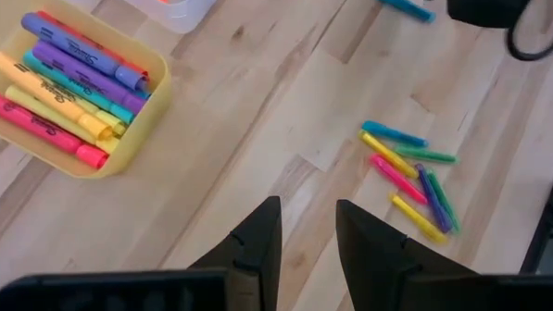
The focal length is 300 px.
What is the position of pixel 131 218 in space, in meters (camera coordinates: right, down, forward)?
(-0.147, 0.064, 0.306)

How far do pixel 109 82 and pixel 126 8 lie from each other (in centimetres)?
10.4

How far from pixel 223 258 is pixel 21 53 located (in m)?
0.37

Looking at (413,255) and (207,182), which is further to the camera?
(207,182)

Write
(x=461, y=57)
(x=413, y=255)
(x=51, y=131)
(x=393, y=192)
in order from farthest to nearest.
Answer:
(x=461, y=57)
(x=393, y=192)
(x=51, y=131)
(x=413, y=255)

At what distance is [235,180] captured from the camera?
12.85 inches

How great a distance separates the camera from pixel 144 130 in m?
0.30

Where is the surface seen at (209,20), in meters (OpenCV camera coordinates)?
(-0.077, -0.155, 0.349)

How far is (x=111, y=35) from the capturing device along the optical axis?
279 mm

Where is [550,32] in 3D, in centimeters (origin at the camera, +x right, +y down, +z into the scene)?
(39.2, -17.6, 41.7)

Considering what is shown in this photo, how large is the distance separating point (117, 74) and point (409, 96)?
1.083 ft

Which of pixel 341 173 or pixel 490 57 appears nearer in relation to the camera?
pixel 341 173

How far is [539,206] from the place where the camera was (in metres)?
0.37

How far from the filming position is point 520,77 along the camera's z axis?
1.308 feet

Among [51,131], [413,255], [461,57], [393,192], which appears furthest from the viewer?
[461,57]

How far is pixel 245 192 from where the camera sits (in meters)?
0.33

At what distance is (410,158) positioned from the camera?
35.9cm

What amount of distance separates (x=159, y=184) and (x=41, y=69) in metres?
0.16

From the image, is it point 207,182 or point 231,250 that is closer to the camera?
point 231,250

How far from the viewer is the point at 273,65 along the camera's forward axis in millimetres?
352

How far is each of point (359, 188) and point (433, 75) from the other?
7.08 inches

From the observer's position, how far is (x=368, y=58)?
0.37m

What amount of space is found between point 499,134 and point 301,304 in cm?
33.1
